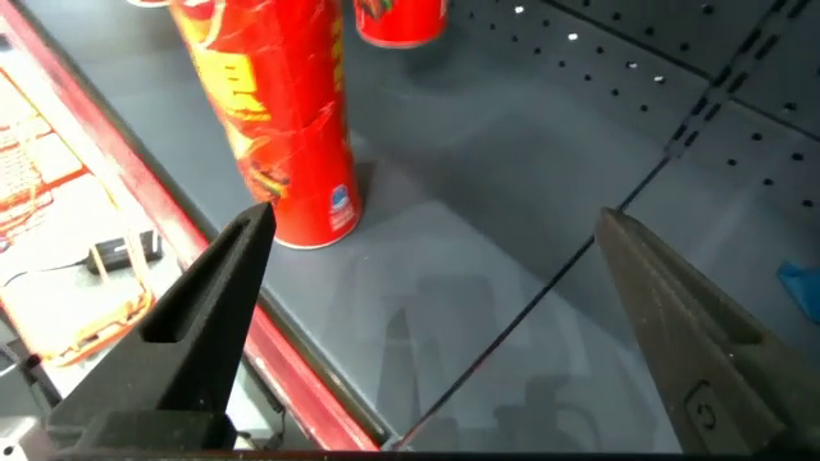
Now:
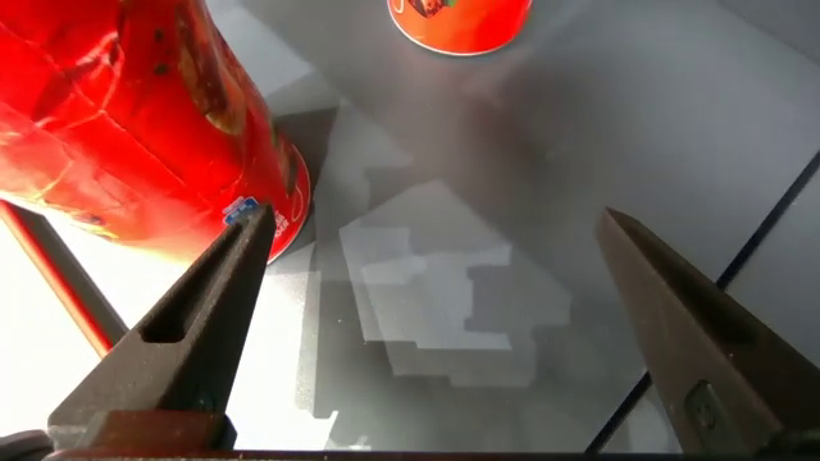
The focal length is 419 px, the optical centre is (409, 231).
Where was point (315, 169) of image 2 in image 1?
[364, 194]
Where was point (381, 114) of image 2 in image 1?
[403, 165]
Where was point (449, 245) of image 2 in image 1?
[444, 235]
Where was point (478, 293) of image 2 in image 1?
[461, 261]
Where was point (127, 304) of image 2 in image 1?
hidden
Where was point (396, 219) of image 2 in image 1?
[412, 221]
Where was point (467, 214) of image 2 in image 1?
[455, 219]
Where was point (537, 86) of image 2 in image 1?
[498, 152]
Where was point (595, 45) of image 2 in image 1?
[533, 131]
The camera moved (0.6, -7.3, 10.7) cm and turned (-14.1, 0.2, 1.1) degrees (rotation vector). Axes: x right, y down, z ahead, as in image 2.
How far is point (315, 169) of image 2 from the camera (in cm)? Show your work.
In image 1: (364, 194)
Lens distortion: small
Corrected for the turn = (364, 194) rotated by (14.1, -0.2, -1.1) degrees = (358, 86)
Disparity in y = 86 - 169 = -83 px
Pixels from centre = 86 - 231 = -145 px
Depth = (focal length * move down - pixels from centre * move ahead) / disparity = (419 * (-7.3) - (-145) * 10.7) / (-83) = (-3058.7 - (-1551.5)) / (-83) = -1507.2 / (-83) = 18.2 cm
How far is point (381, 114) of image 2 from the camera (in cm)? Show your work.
In image 1: (403, 165)
Lens distortion: small
Corrected for the turn = (403, 165) rotated by (14.1, -0.2, -1.1) degrees = (399, 53)
Disparity in y = 53 - 114 = -61 px
Pixels from centre = 53 - 231 = -178 px
Depth = (focal length * move down - pixels from centre * move ahead) / disparity = (419 * (-7.3) - (-178) * 10.7) / (-61) = (-3058.7 - (-1904.6)) / (-61) = -1154.1 / (-61) = 18.9 cm
